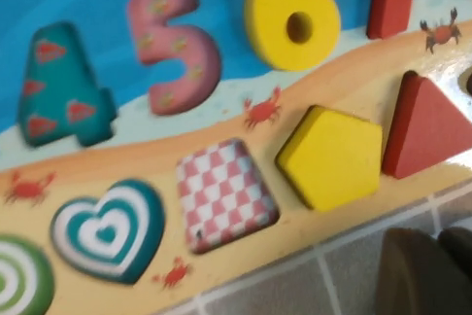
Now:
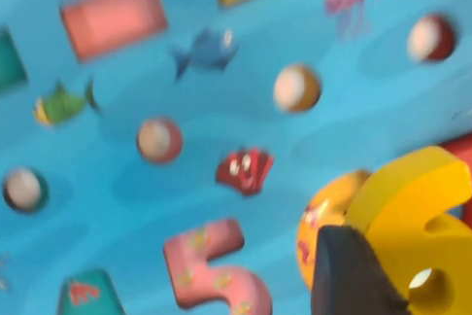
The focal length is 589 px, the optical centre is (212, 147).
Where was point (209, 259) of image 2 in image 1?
[167, 19]
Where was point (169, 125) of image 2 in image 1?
out of view
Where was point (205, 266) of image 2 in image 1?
[164, 27]
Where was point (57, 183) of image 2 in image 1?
out of view
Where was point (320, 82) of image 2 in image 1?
out of view
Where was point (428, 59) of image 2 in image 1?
out of view
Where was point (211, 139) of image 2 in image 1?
out of view
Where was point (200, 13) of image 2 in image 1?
out of view
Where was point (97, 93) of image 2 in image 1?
out of view
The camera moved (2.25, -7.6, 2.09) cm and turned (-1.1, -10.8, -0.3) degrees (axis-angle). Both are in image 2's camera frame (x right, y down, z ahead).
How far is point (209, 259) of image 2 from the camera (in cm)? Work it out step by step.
Match in image 1: (167, 19)
Lens distortion: small
With the camera's turn undone = (167, 19) rotated by (1.1, 10.8, 0.3) degrees = (279, 7)
Disparity in y = 7 - 259 = -252 px
Pixels from centre = 7 - 147 = -140 px
Depth = (focal length × move down - pixels from centre × move ahead) / disparity = (589 × (-7.6) - (-140) × 2.09) / (-252) = (-4476.4 - (-292.6)) / (-252) = -4183.8 / (-252) = 16.6 cm
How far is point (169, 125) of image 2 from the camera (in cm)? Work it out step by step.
Match in image 1: out of view, so can't triangulate
Estimated depth ≈ 15.8 cm
